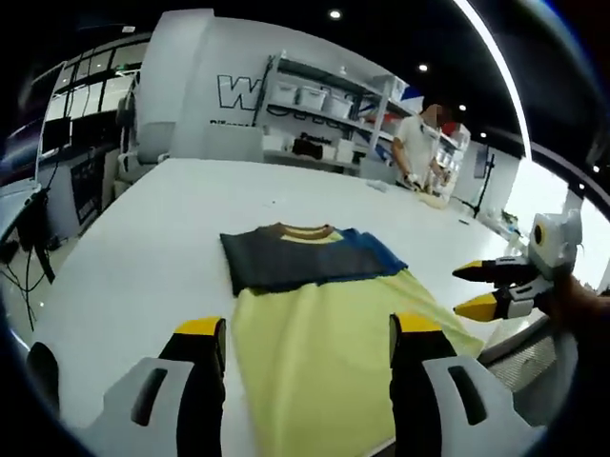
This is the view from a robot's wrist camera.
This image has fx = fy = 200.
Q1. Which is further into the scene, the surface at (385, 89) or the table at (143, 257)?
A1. the surface at (385, 89)

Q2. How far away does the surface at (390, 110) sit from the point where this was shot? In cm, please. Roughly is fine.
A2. 277 centimetres

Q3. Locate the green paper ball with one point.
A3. not in view

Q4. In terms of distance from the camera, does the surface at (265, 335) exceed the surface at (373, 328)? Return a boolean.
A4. false

